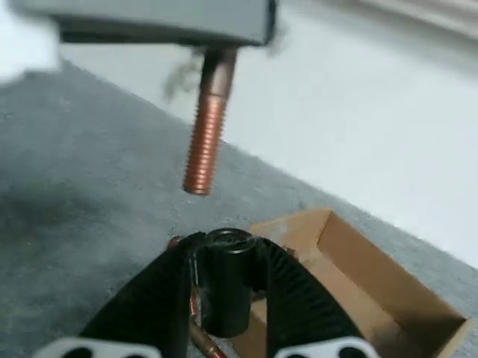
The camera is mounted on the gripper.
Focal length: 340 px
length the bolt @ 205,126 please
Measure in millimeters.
~46 mm.
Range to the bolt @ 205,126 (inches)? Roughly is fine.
~4 in.
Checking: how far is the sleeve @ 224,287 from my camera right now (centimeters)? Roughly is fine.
~11 cm.
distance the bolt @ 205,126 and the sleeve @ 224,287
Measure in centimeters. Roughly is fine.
~5 cm.
